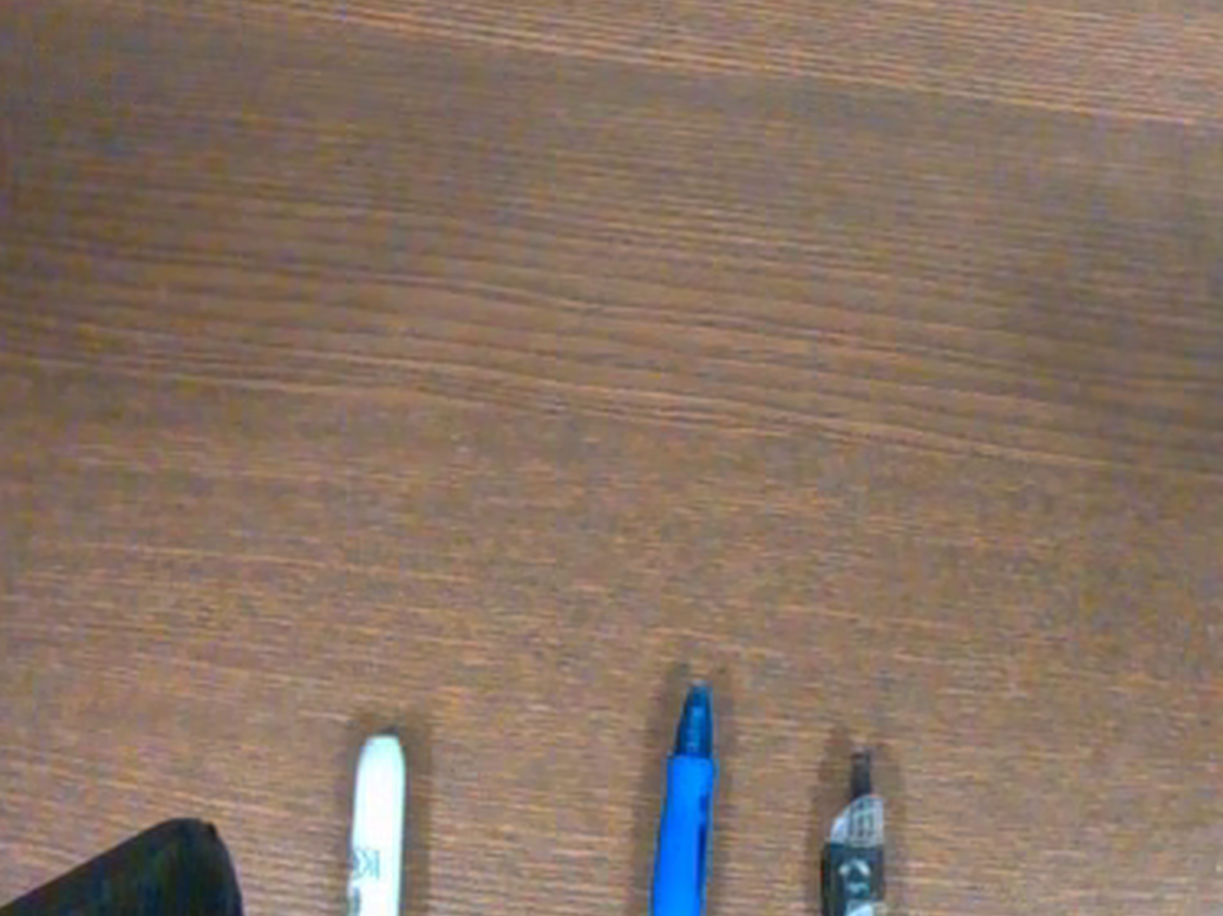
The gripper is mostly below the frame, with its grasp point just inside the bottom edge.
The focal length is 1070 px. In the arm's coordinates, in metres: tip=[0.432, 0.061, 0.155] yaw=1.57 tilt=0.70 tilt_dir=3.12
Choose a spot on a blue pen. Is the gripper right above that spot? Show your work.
Blue pen: at (688, 773)
Going straight down, the gripper lands at: (748, 810)
Error right in the picture ≈ -0.014 m
Error up in the picture ≈ 0.009 m
Picture right, in the arm's axes = (cos(yaw), sin(yaw)) = (cos(1.57), sin(1.57)) = (0.001, 1.000)
Picture up, in the arm's axes = (-sin(yaw), cos(yaw)) = (-1.000, 0.001)
Move = error right × picture right + error up × picture up = -0.014 × (0.001, 1.000) + 0.009 × (-1.000, 0.001) = (-0.009, -0.014) m
New position = tip + move = (0.432, 0.061) + (-0.009, -0.014) = (0.423, 0.047) m
Distance to move = √((-0.009)² + (-0.014)²) = 0.017 m
Lined up (within 0.02 m)? 0.017 < 0.02, so yes
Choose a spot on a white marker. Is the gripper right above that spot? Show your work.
White marker: at (384, 776)
Going straight down, the gripper lands at: (748, 810)
Error right in the picture ≈ -0.084 m
Error up in the picture ≈ 0.007 m
Picture right, in the arm's axes = (cos(yaw), sin(yaw)) = (cos(1.57), sin(1.57)) = (0.001, 1.000)
Picture up, in the arm's axes = (-sin(yaw), cos(yaw)) = (-1.000, 0.001)
Move = error right × picture right + error up × picture up = -0.084 × (0.001, 1.000) + 0.007 × (-1.000, 0.001) = (-0.007, -0.084) m
New position = tip + move = (0.432, 0.061) + (-0.007, -0.084) = (0.425, -0.023) m
Distance to move = √((-0.007)² + (-0.084)²) = 0.084 m
Lined up (within 0.02 m)? 0.084 ≥ 0.02, so no
